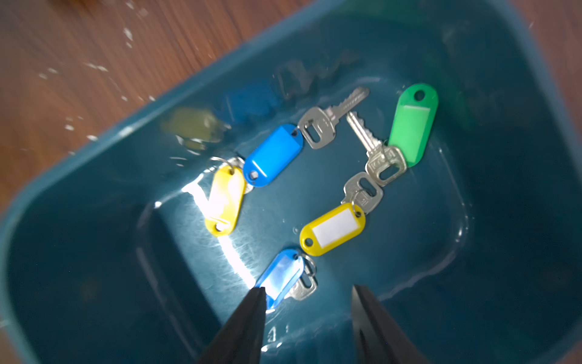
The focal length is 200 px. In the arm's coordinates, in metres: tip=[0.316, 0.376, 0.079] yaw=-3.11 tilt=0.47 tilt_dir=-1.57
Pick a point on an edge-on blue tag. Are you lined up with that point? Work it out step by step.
Edge-on blue tag: at (283, 272)
Spot straight below the gripper: (301, 259)
Offset right in the picture ≈ -0.012 m
Offset up in the picture ≈ -0.009 m
Picture right, in the arm's axes = (cos(yaw), sin(yaw)) = (cos(-3.11), sin(-3.11)) = (-1.000, -0.032)
Picture up, in the arm's axes = (-sin(yaw), cos(yaw)) = (0.032, -1.000)
Move = offset right × picture right + offset up × picture up = -0.012 × (-1.000, -0.032) + (-0.009) × (0.032, -1.000) = (0.012, 0.009) m
Goal = tip + move = (0.316, 0.376) + (0.012, 0.009) = (0.328, 0.385) m
Length of the move = √(0.012² + 0.009²) = 0.015 m
Lined up (within 0.02 m)? 0.015 < 0.02, so yes
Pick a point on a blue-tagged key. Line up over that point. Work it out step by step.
Blue-tagged key: at (277, 150)
Spot straight below the gripper: (301, 259)
Offset right in the picture ≈ -0.017 m
Offset up in the picture ≈ 0.072 m
Picture right, in the arm's axes = (cos(yaw), sin(yaw)) = (cos(-3.11), sin(-3.11)) = (-1.000, -0.032)
Picture up, in the arm's axes = (-sin(yaw), cos(yaw)) = (0.032, -1.000)
Move = offset right × picture right + offset up × picture up = -0.017 × (-1.000, -0.032) + 0.072 × (0.032, -1.000) = (0.019, -0.071) m
Goal = tip + move = (0.316, 0.376) + (0.019, -0.071) = (0.335, 0.305) m
Length of the move = √(0.019² + (-0.071)²) = 0.073 m
Already lined up (within 0.02 m)? 0.073 ≥ 0.02, so no
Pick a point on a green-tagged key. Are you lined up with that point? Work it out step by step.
Green-tagged key: at (419, 99)
Spot straight below the gripper: (301, 259)
Offset right in the picture ≈ 0.074 m
Offset up in the picture ≈ 0.102 m
Picture right, in the arm's axes = (cos(yaw), sin(yaw)) = (cos(-3.11), sin(-3.11)) = (-1.000, -0.032)
Picture up, in the arm's axes = (-sin(yaw), cos(yaw)) = (0.032, -1.000)
Move = offset right × picture right + offset up × picture up = 0.074 × (-1.000, -0.032) + 0.102 × (0.032, -1.000) = (-0.071, -0.104) m
Goal = tip + move = (0.316, 0.376) + (-0.071, -0.104) = (0.245, 0.272) m
Length of the move = √((-0.071)² + (-0.104)²) = 0.126 m
Lined up (within 0.02 m)? 0.126 ≥ 0.02, so no
